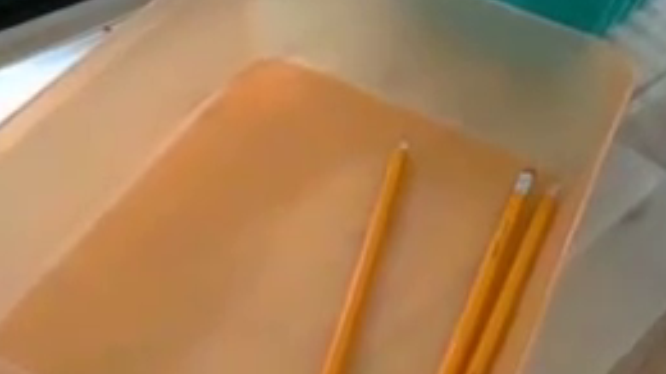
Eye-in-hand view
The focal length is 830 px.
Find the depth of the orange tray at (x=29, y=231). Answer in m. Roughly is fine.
0.31 metres
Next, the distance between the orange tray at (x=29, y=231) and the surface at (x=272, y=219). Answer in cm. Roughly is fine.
10 centimetres
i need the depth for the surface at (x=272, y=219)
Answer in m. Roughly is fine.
0.36 metres
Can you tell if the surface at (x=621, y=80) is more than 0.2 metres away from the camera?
Yes
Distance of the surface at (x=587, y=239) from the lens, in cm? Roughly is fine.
37 centimetres
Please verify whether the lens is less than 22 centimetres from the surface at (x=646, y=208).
No
